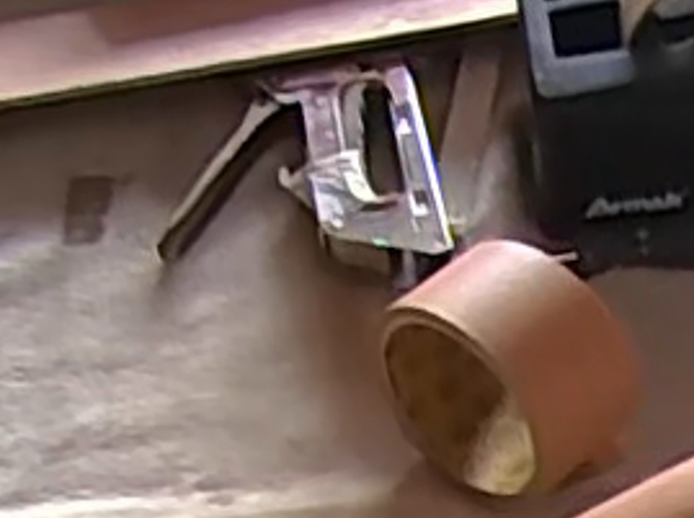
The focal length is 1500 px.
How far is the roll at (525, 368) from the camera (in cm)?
56.0
